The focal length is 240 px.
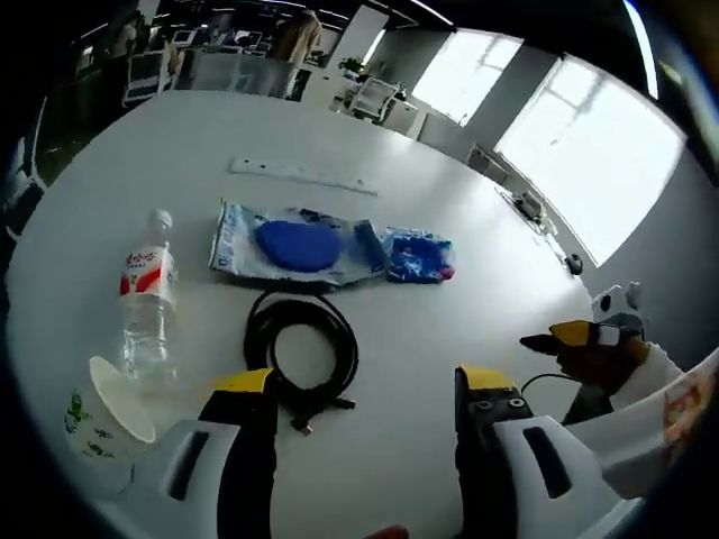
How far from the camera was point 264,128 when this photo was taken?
46.8cm

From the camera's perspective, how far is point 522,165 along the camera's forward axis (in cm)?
202.0

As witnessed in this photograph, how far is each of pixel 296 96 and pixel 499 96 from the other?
259.4 centimetres

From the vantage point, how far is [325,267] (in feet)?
0.894

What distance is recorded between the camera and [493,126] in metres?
2.222

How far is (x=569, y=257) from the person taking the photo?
1.087m

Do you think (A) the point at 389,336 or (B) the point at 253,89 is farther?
(B) the point at 253,89

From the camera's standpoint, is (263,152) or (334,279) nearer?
(334,279)

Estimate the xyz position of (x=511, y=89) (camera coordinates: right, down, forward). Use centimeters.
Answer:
(178.8, -219.5, 188.9)

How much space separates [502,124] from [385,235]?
9.539ft

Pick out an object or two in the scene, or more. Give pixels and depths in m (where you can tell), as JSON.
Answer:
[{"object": "clear water bottle", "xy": [148, 303]}, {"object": "standing person", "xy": [293, 39]}, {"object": "coiled black cable", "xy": [302, 349]}, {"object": "white table", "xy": [473, 225], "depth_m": 0.605}, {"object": "small blue packet", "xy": [418, 255], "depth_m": 0.360}, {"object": "white strip", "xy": [302, 174], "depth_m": 0.397}]

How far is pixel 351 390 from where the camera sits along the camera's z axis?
201mm

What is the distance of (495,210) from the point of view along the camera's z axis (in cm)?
84.2

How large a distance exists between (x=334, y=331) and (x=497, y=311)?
1.048ft

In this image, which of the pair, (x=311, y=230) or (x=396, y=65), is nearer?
(x=311, y=230)

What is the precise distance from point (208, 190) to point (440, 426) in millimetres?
426

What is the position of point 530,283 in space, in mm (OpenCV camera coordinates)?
(471, 47, 565)

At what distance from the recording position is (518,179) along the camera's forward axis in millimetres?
2023
